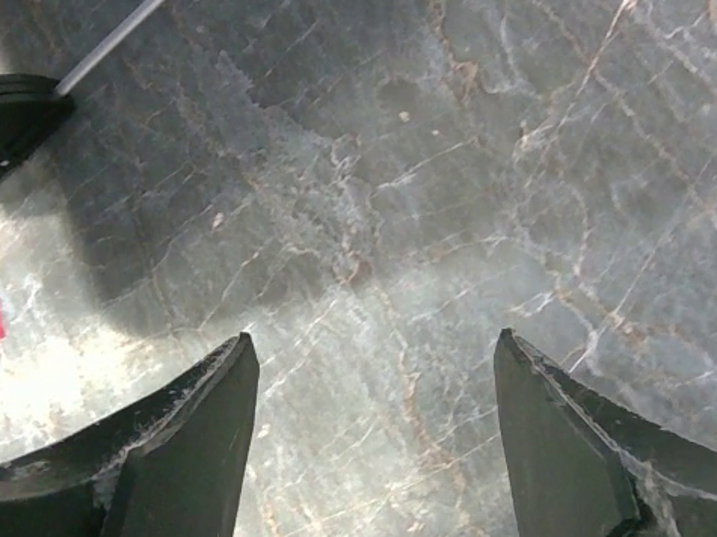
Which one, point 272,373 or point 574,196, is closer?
point 574,196

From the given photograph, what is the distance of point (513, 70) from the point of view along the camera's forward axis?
185 mm

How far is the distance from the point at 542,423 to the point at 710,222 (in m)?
0.09

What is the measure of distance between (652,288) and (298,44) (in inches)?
5.36

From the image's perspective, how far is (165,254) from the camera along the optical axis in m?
0.24

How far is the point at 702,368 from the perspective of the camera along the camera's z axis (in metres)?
0.16

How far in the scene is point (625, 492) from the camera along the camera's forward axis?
6.7cm

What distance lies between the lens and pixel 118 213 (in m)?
0.25

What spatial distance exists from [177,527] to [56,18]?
0.815ft

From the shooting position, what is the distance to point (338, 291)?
204 mm

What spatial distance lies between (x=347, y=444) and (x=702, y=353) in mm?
102

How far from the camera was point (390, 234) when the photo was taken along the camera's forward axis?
19.8 cm

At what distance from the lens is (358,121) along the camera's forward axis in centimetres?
20.6

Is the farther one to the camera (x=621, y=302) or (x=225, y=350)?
(x=621, y=302)

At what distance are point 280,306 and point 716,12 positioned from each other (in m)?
0.15

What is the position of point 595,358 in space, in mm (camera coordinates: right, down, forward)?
(62, 24, 168)

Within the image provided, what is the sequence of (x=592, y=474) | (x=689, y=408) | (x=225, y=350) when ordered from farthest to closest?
1. (x=689, y=408)
2. (x=225, y=350)
3. (x=592, y=474)

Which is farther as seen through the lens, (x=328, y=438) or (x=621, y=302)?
(x=328, y=438)

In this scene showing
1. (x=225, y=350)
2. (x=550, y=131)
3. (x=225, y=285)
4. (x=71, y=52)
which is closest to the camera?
(x=225, y=350)

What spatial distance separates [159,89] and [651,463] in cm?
22.0

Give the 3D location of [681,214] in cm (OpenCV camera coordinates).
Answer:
(8.2, -1.4, 16.2)

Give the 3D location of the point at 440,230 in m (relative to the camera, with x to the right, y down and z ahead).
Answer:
(0.024, -0.011, 0.191)

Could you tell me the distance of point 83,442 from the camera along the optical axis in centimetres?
8.8
